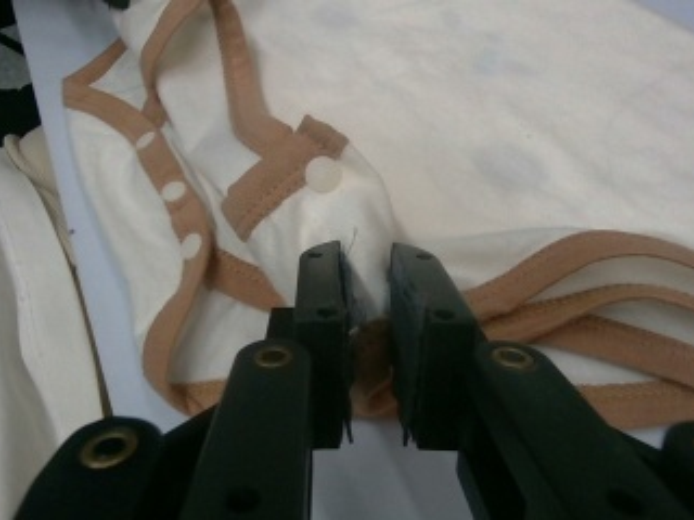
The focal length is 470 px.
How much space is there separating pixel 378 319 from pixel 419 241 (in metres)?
0.05

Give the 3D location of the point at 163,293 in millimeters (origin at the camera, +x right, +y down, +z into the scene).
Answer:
(-58, 11, 145)

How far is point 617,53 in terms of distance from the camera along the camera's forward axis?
7.39 inches

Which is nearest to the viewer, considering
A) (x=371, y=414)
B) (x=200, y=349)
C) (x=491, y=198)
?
(x=371, y=414)

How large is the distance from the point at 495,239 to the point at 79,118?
173 mm

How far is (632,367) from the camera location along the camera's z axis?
4.89 inches

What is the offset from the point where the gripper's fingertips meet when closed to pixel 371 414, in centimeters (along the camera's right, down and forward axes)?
(0.4, 3.0, -0.1)

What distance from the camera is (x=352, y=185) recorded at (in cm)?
11.7

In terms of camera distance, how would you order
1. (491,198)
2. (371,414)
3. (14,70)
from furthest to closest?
(14,70)
(491,198)
(371,414)

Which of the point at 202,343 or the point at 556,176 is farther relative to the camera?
the point at 556,176

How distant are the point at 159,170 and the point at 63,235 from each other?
0.09 meters

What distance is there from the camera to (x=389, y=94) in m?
0.18

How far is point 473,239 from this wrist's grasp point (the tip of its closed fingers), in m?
0.04

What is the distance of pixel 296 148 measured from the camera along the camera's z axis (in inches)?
5.06

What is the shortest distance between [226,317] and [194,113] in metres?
0.08

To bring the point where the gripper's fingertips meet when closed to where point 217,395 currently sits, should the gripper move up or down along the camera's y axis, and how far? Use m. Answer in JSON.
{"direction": "down", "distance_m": 0.031}

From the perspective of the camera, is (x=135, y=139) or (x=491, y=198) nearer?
(x=491, y=198)

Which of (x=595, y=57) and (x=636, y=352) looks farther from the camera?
(x=595, y=57)

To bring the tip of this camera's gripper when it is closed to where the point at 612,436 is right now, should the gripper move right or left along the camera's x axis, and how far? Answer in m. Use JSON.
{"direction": "right", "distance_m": 0.028}

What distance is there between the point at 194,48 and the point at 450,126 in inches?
4.06

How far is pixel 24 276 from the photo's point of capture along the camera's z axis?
0.657ft

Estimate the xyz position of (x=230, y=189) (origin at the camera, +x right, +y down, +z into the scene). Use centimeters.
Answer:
(-3.4, -2.1, 13.6)

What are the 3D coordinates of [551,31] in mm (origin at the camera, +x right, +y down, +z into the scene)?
(83, -94, 197)

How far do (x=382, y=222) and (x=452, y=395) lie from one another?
0.05 meters

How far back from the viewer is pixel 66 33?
0.23 metres

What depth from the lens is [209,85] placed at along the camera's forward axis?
0.570 ft

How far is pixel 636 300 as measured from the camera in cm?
12.7
